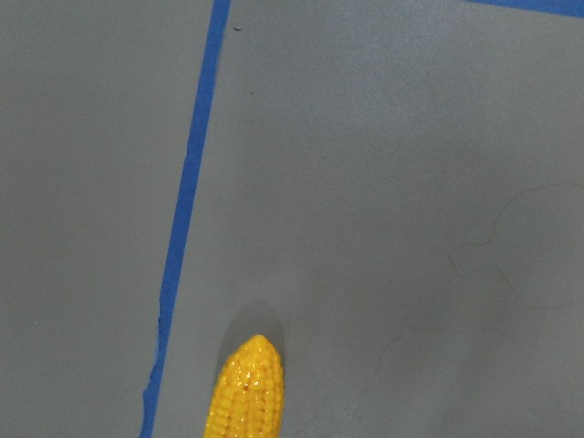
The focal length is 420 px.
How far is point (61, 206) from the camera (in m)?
0.26
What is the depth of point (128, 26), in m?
0.25
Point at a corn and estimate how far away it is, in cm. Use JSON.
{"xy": [246, 406], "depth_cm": 21.3}
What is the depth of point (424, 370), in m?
0.24
